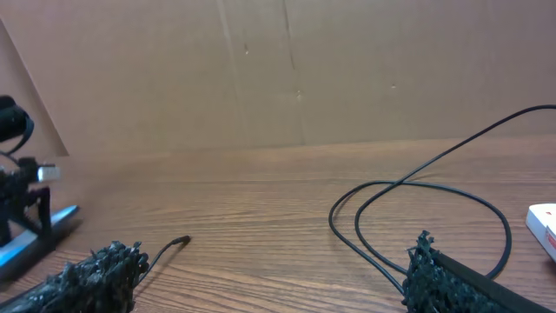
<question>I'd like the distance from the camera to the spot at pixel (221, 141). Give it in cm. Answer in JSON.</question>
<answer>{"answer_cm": 72.8}</answer>
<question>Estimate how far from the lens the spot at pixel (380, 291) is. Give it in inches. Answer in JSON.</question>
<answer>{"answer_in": 11.2}</answer>
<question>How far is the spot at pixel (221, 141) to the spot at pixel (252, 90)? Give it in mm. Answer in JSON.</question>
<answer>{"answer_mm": 164}</answer>
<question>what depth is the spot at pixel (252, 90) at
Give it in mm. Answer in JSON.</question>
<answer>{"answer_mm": 643}</answer>
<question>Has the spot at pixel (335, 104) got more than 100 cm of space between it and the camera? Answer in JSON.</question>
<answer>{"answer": false}</answer>
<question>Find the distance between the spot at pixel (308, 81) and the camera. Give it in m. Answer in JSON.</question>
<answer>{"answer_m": 0.596}</answer>
